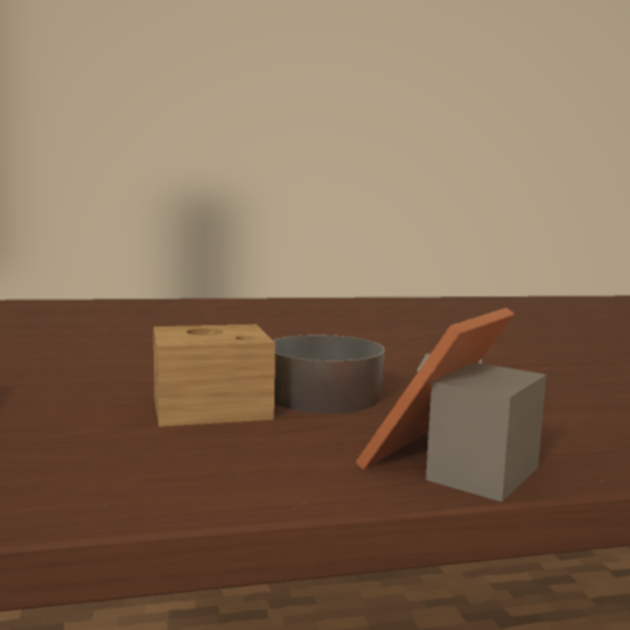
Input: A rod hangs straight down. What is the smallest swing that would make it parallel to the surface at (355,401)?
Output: roughly 5 degrees
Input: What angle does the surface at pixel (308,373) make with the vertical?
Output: roughly 2 degrees
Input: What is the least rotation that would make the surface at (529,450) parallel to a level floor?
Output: roughly 90 degrees
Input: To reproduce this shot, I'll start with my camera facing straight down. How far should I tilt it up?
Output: roughly 80 degrees
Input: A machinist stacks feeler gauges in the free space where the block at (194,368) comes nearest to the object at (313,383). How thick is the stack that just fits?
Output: roughly 0.5 cm
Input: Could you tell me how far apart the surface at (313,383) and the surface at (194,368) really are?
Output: roughly 8.5 cm
